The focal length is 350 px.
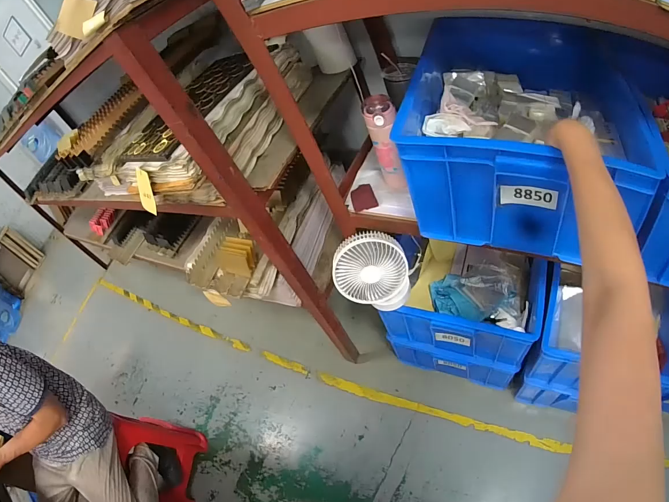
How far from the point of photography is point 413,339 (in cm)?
93.9

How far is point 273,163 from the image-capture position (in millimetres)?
653

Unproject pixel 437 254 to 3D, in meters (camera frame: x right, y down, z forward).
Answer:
(0.301, 0.008, 0.993)

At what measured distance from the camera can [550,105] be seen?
1.839 feet

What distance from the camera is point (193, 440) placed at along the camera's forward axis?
1.131 metres

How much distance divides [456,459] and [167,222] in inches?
52.13

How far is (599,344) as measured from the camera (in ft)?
0.712

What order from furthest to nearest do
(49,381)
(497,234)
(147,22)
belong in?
(49,381) → (497,234) → (147,22)

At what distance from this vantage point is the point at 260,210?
25.37 inches

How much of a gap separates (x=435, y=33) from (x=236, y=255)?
0.690 m

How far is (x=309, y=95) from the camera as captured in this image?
0.782 metres

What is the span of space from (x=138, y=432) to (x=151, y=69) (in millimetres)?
1135

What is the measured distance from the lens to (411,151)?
486 mm

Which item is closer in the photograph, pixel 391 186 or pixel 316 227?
pixel 391 186

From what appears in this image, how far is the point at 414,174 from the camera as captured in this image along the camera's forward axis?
0.519 m

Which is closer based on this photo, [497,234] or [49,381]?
[497,234]

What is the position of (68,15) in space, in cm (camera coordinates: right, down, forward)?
(-36.1, -35.9, 31.6)

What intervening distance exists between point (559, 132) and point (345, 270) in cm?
45.9

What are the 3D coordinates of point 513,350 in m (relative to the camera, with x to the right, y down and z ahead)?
(0.451, 0.232, 0.768)

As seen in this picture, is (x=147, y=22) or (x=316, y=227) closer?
(x=147, y=22)

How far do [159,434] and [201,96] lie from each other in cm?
112.4

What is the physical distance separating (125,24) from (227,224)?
600 mm

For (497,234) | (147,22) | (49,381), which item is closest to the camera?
(147,22)
